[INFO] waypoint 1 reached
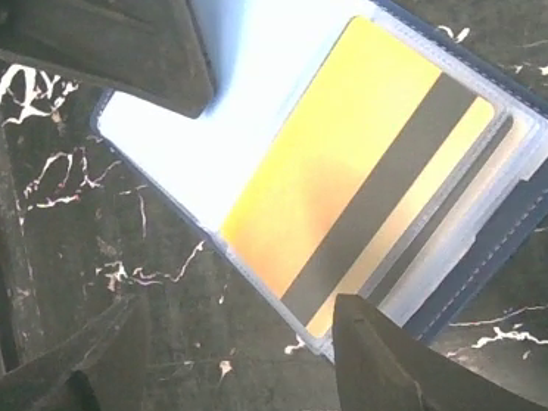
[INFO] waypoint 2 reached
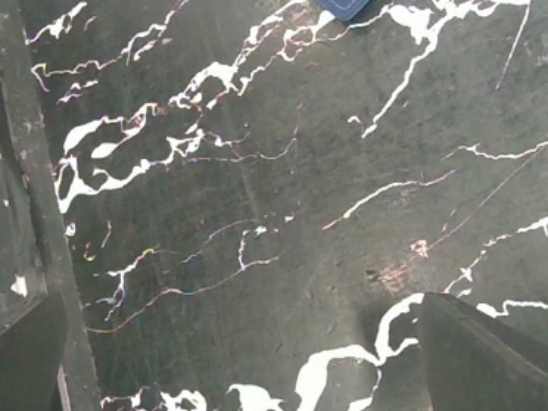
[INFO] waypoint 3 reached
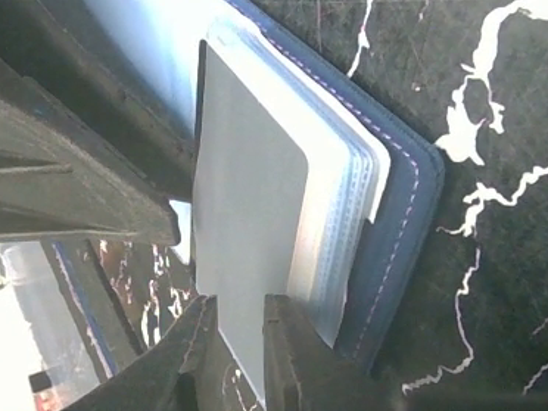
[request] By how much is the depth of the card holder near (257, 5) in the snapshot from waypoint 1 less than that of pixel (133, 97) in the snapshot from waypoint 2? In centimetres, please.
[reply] 8.9 cm.
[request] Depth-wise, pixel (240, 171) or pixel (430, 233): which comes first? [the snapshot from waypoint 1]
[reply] Pixel (430, 233).
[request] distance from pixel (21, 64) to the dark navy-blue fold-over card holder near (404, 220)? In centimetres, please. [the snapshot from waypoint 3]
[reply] 13.0 cm.
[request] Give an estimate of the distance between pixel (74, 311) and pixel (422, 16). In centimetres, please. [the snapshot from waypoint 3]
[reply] 46.2 cm.
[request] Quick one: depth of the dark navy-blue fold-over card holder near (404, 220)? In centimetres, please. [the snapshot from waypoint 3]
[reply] 11.9 cm.
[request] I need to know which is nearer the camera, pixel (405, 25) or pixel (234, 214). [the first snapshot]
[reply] Pixel (405, 25).
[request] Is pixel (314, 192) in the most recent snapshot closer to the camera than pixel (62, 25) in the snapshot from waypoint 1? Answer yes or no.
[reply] Yes.
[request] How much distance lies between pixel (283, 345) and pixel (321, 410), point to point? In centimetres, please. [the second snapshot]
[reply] 2.9 cm.
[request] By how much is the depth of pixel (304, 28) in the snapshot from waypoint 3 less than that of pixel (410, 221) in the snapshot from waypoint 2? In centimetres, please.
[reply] 9.7 cm.
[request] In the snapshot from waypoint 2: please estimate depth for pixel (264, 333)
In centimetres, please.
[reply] 25.8 cm.
